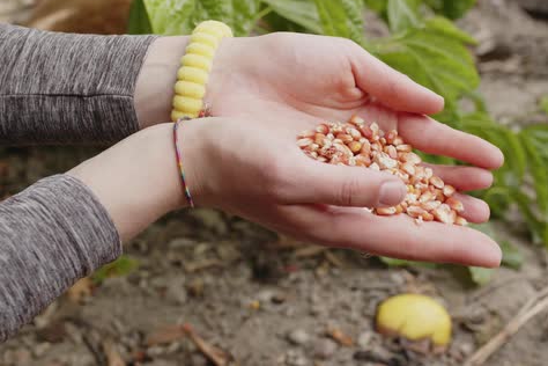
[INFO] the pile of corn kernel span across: 0.045 m
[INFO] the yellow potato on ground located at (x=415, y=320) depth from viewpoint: 0.743 m
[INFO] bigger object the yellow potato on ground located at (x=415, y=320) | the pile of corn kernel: the pile of corn kernel
